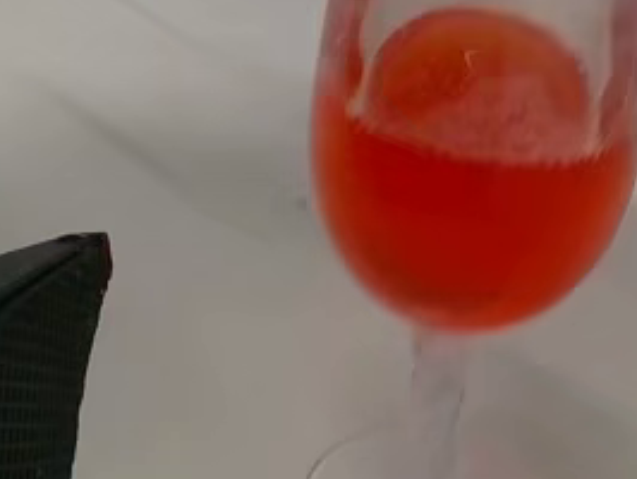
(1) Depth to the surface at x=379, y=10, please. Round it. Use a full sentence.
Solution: The range from the camera to the surface at x=379, y=10 is 0.16 metres.
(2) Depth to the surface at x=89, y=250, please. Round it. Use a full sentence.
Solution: The range from the camera to the surface at x=89, y=250 is 0.10 metres.
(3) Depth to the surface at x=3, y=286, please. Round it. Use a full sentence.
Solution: The range from the camera to the surface at x=3, y=286 is 0.08 metres.
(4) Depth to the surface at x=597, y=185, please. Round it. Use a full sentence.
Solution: The range from the camera to the surface at x=597, y=185 is 0.17 metres.
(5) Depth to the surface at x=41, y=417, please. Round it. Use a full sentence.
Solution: The range from the camera to the surface at x=41, y=417 is 0.08 metres.
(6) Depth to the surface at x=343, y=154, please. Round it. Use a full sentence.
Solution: The range from the camera to the surface at x=343, y=154 is 0.18 metres.
